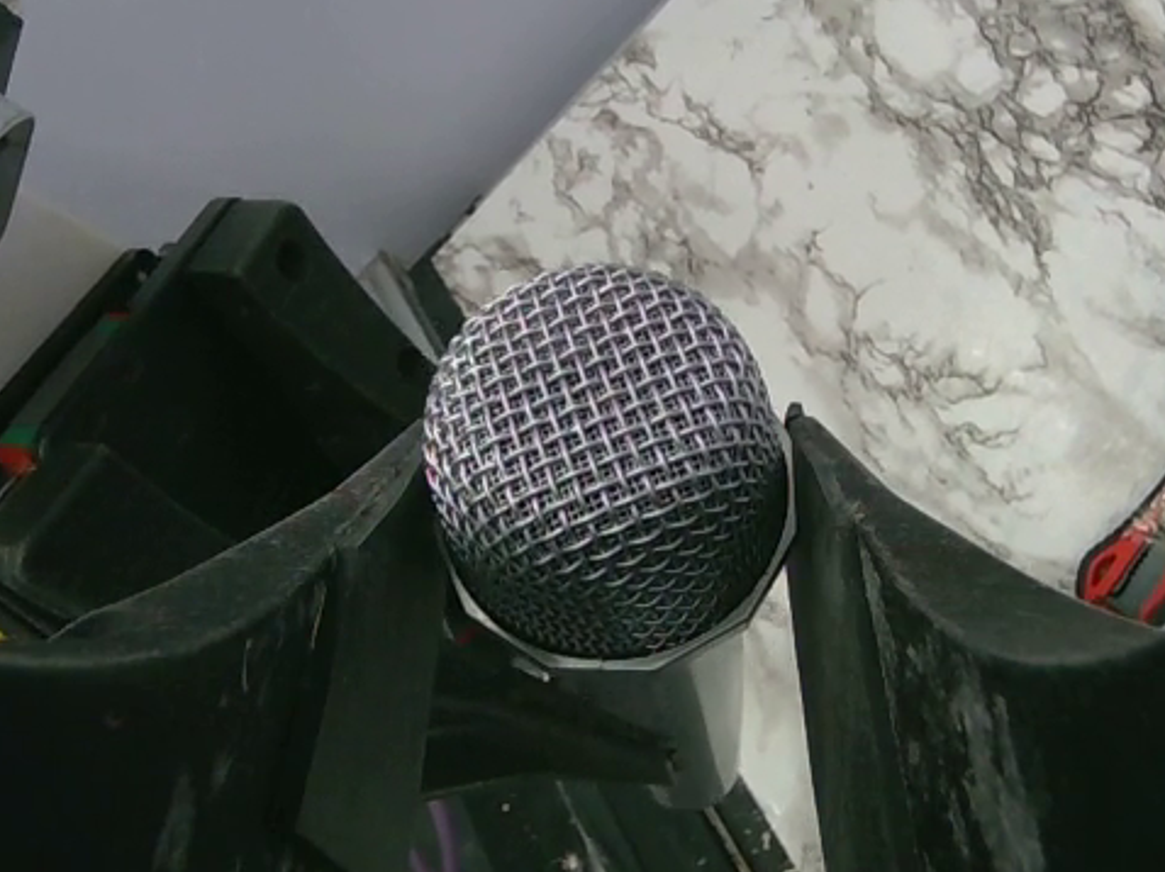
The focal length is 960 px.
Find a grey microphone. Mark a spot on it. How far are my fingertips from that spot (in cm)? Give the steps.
Where the fingertips would meet: at (622, 438), depth ≈ 14.9 cm
Grey microphone: at (603, 439), depth ≈ 10.9 cm
Ahead = object depth - fingertip depth = 10.9 - 14.9 = -4.0 cm
Right of the fingertips ≈ -0.1 cm
Down from the fingertips ≈ -0.5 cm
Distance = sqrt(ahead^2 + right^2 + down^2) = sqrt((-4.0)^2 + (-0.1)^2 + (-0.5)^2) = 4.0 cm
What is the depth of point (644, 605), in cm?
11.3
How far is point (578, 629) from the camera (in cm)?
11.4
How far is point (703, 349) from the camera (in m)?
0.116
